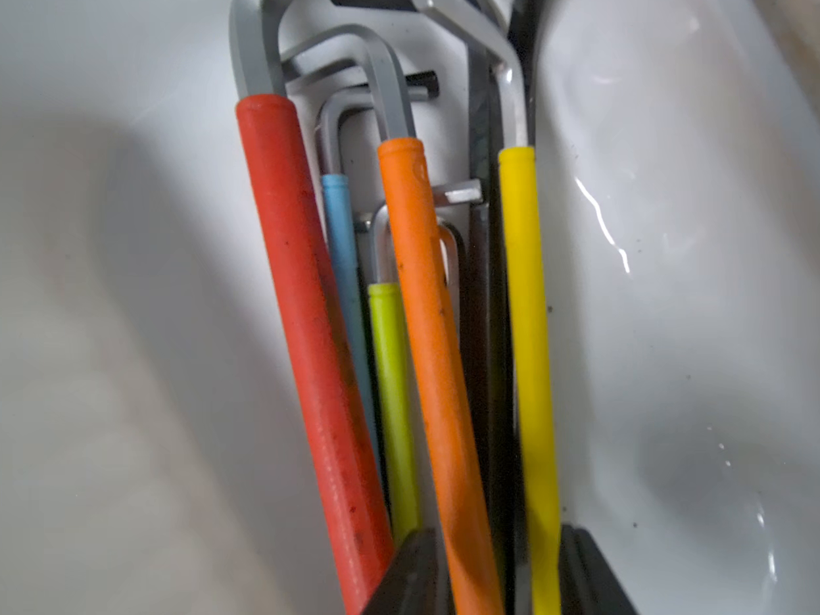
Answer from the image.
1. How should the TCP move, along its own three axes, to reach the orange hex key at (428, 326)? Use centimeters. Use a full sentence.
The fingertips will meet the orange hex key at (428, 326) after a gripper-frame move of 1.1 cm to the left, 3.9 cm up and 2.5 cm forward.
